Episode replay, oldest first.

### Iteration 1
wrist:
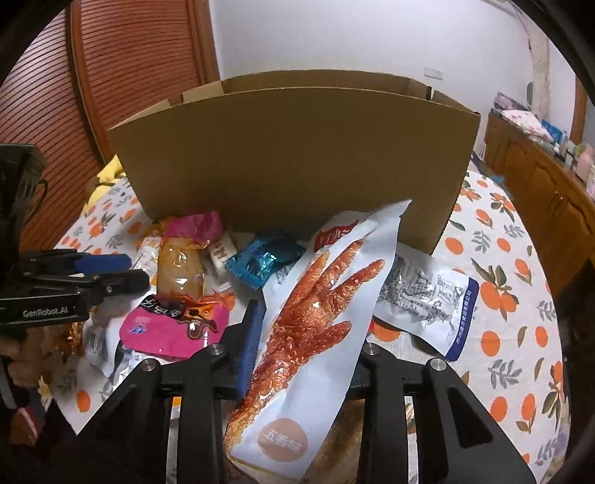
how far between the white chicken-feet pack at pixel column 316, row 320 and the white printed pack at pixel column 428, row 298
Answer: 8.3 cm
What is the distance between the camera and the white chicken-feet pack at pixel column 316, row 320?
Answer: 9.2 cm

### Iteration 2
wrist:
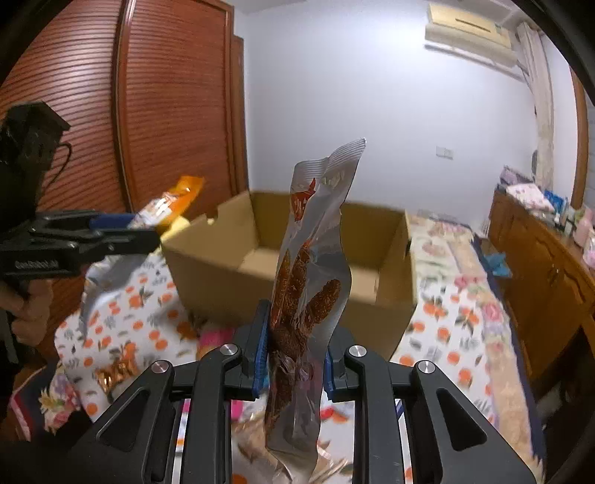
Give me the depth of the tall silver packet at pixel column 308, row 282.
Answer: 7.6 cm
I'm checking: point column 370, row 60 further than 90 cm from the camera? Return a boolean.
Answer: true
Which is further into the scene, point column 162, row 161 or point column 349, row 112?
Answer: point column 349, row 112

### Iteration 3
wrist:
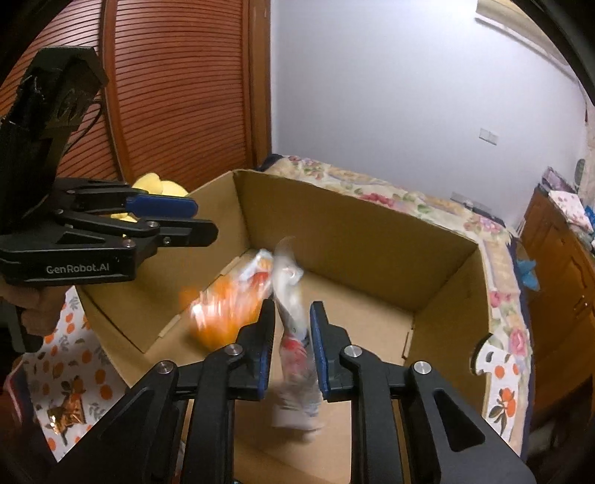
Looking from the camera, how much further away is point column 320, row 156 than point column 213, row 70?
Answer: 126.4 cm
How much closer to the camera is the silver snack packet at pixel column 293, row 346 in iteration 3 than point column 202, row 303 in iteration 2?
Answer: 17.6 cm
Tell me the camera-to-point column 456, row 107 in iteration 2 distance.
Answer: 127.3 cm
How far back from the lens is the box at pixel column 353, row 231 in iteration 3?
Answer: 24.1 cm
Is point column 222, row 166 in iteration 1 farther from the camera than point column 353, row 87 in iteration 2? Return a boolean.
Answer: false
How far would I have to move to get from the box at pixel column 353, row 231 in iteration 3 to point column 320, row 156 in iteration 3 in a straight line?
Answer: 194.9 cm
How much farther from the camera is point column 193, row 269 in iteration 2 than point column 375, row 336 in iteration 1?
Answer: 12.4 cm
